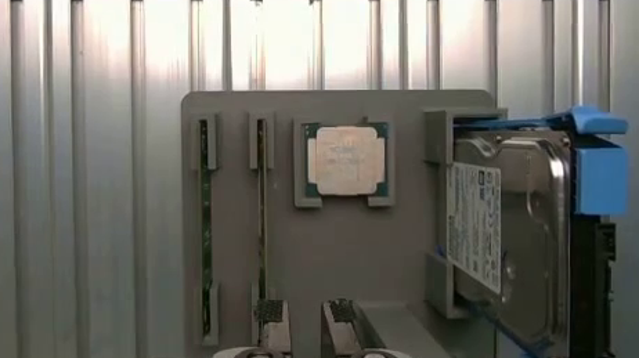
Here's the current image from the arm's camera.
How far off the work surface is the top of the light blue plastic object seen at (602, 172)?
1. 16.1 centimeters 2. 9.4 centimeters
1
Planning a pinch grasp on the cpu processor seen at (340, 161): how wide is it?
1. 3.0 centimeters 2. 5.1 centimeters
2
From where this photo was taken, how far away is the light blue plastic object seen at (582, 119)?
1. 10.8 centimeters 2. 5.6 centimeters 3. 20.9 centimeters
3
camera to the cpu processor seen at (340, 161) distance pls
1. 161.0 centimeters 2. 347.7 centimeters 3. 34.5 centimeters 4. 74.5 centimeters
3
